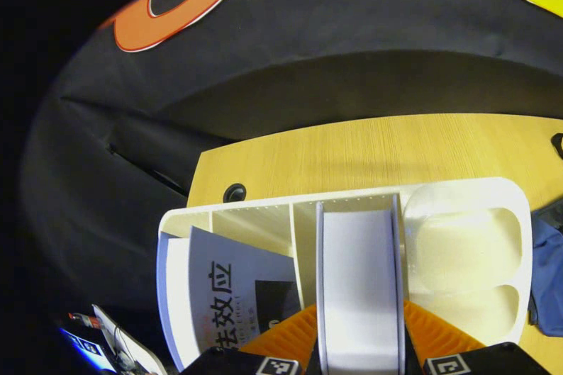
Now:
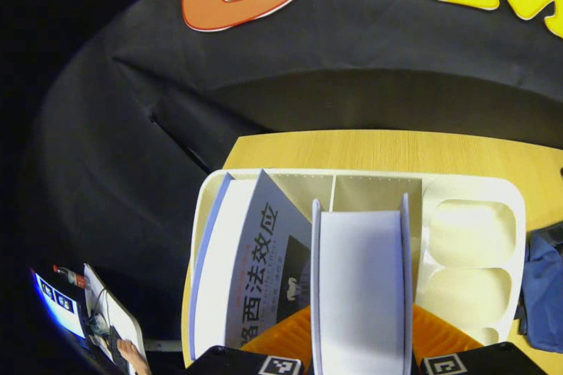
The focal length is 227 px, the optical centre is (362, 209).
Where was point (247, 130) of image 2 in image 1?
[208, 143]
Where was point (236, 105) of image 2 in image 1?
[190, 121]
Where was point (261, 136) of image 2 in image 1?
[223, 148]
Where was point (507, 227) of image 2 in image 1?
[508, 230]
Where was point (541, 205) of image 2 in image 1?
[536, 181]
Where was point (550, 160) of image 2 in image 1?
[539, 130]
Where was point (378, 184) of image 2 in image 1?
[347, 202]
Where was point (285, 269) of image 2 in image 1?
[262, 317]
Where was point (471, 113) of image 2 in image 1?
[446, 90]
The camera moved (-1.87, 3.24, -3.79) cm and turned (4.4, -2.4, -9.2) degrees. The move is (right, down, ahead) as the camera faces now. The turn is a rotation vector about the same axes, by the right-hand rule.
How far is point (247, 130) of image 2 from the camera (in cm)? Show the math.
Match in image 1: (208, 143)
Lens distortion: too large to triangulate
Depth by eye: about 48.6 cm
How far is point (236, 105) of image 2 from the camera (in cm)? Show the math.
Match in image 1: (190, 121)
Lens distortion: too large to triangulate
Depth by eye: about 39.3 cm
